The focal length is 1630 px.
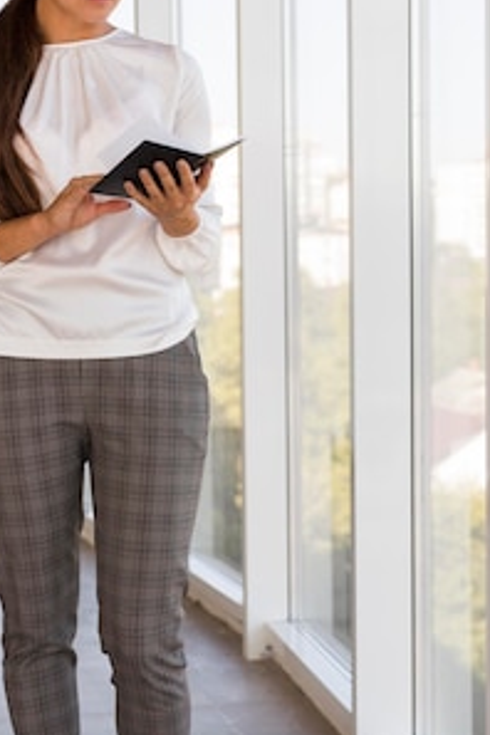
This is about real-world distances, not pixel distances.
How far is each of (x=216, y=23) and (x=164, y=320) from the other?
2723 mm

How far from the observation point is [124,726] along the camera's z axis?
101 inches

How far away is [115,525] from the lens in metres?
2.47

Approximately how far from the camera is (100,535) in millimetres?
2501

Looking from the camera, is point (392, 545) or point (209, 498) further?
point (209, 498)

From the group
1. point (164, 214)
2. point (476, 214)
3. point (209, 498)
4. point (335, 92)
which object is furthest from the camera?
point (209, 498)

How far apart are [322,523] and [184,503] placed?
5.55 feet

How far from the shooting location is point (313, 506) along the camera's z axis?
166 inches

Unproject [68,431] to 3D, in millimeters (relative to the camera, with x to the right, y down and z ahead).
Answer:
(-264, 96, 2443)

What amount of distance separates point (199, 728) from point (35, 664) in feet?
4.19

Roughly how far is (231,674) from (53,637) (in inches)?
68.3

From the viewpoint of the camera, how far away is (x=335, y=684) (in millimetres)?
3756

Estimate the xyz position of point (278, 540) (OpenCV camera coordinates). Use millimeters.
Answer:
(89, 459, 4359)

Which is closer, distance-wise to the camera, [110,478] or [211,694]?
[110,478]

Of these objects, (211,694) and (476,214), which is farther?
(211,694)

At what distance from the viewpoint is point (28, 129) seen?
7.95 ft

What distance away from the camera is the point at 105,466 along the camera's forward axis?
8.08 ft

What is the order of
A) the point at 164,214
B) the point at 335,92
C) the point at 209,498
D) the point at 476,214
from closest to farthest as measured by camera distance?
the point at 164,214 < the point at 476,214 < the point at 335,92 < the point at 209,498

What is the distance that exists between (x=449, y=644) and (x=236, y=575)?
190 cm

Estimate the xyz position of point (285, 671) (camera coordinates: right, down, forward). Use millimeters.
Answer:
(103, 767, 4157)

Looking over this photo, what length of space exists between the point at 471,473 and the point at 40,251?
0.97 meters

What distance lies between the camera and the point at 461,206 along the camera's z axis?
2.98 meters

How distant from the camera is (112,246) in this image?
2412mm
